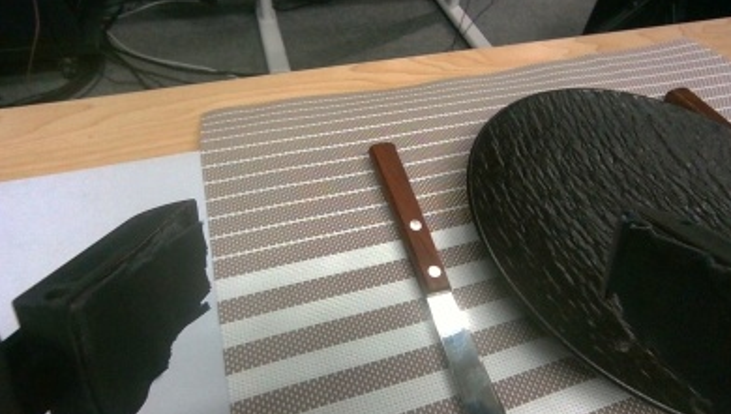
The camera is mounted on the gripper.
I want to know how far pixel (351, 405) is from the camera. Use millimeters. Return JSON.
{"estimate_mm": 164}
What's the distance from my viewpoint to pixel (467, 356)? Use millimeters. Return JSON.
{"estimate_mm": 176}
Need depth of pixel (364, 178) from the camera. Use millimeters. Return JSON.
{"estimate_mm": 240}
